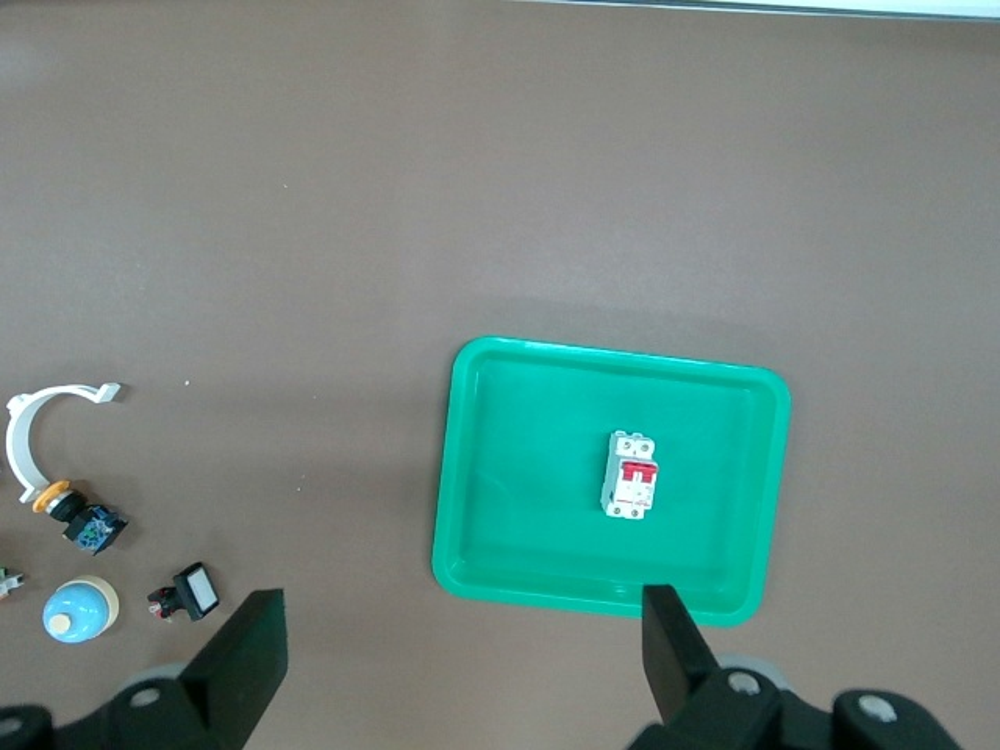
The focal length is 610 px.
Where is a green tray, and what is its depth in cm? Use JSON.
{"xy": [525, 535], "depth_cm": 63.1}
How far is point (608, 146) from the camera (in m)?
0.600
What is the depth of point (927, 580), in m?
0.628
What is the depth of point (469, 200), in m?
0.606
